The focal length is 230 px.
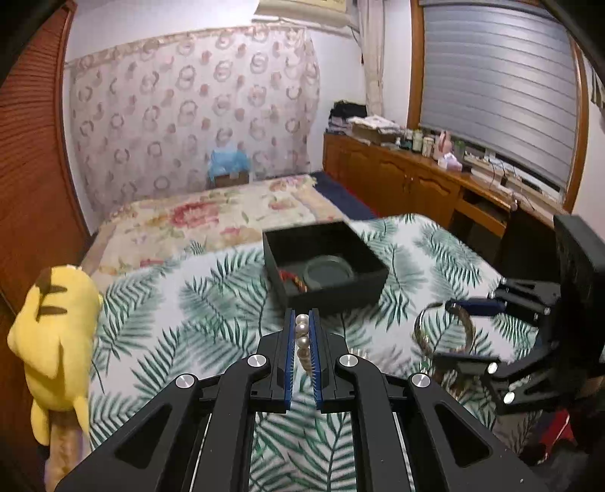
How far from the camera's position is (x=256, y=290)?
30.7 centimetres

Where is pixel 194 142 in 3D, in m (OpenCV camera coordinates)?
(-0.919, -0.987, 1.667)

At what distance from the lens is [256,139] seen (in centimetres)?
189.4

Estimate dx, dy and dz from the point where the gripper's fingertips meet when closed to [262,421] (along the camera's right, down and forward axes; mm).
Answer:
(-36, 115, 43)

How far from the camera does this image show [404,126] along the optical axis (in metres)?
1.698

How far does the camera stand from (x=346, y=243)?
35.1 centimetres

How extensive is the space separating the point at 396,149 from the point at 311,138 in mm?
930

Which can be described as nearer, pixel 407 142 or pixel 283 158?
pixel 407 142

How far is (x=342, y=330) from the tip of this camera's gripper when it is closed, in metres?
0.148

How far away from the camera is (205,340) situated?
0.239 m

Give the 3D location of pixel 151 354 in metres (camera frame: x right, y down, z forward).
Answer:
(-0.176, 0.113, 0.212)

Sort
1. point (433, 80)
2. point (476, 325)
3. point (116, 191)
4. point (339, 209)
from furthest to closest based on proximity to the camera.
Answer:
point (116, 191)
point (433, 80)
point (339, 209)
point (476, 325)

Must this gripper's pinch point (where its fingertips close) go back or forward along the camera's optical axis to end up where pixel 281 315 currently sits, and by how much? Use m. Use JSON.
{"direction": "forward", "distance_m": 0.145}

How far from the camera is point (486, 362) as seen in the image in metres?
0.113

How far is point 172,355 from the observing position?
0.712 feet

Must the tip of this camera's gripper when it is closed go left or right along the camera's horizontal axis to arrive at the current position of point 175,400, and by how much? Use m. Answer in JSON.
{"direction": "left", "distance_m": 0.039}

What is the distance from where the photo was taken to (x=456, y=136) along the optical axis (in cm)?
133.1

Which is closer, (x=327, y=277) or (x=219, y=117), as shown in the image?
(x=327, y=277)

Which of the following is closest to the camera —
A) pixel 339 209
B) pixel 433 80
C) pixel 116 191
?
pixel 339 209

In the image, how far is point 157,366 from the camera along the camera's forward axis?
20.2 cm

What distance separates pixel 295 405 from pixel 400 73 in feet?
7.766

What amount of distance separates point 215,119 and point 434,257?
199.4 centimetres

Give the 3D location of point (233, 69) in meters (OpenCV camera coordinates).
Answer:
(-0.580, -1.584, 1.425)

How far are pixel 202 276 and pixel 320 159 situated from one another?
2.269 m

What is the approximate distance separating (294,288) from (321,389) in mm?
239

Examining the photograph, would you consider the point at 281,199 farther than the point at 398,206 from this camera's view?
No

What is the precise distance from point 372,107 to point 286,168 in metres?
1.041
